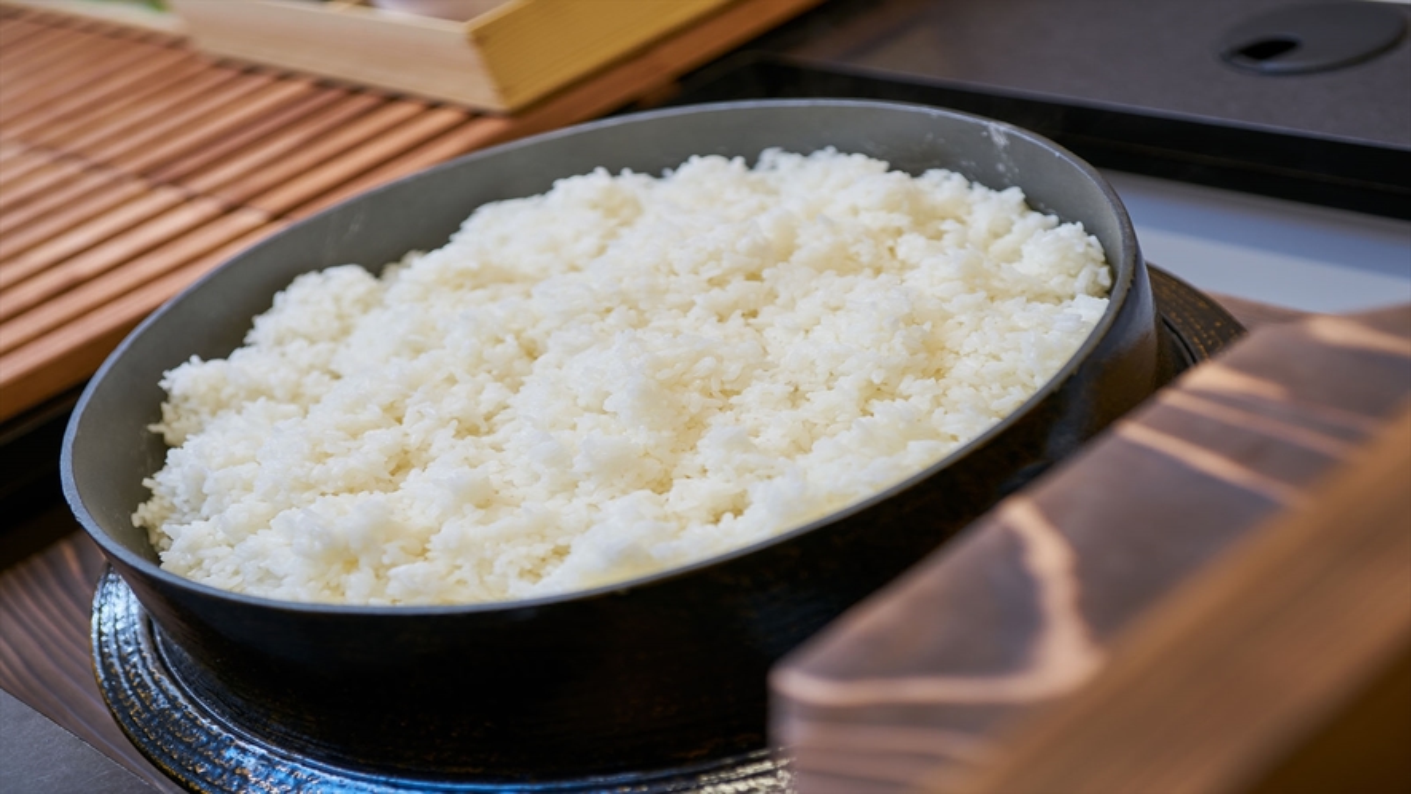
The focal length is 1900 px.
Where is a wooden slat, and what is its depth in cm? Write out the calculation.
Location: (357, 161)
Edge pixels: (252, 206), (461, 110)
Size in pixels = √((461 − 252)² + (206 − 110)²) = 230 px
Actual size ≈ 11.2 cm
Distance from the camera = focal length × actual size ÷ size in pixels = 1900 × 11.2 ÷ 230 = 92.5 cm
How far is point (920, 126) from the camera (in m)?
0.684
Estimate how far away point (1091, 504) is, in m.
0.382
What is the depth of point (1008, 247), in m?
0.628
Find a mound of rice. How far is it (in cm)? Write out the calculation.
Location: (611, 383)
Edge pixels: (133, 518), (1105, 263)
Size in pixels = √((1105 − 133)² + (518 − 263)²) = 1005 px
Actual size ≈ 31.7 cm
Distance from the camera = focal length × actual size ÷ size in pixels = 1900 × 31.7 ÷ 1005 = 59.9 cm
